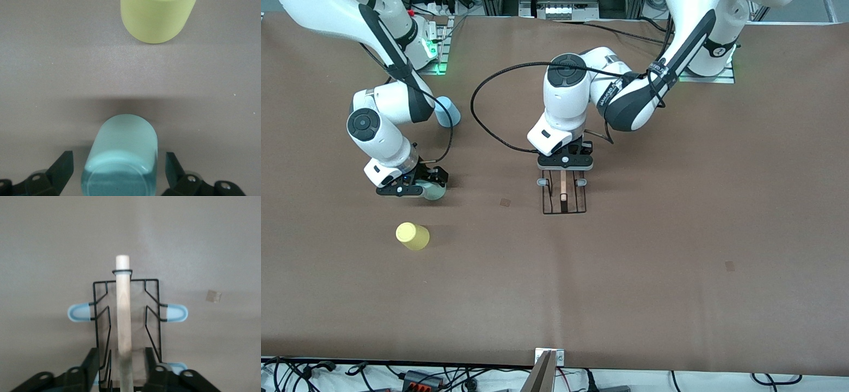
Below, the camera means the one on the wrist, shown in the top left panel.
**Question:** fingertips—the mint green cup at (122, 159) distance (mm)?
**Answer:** The gap is 57 mm.

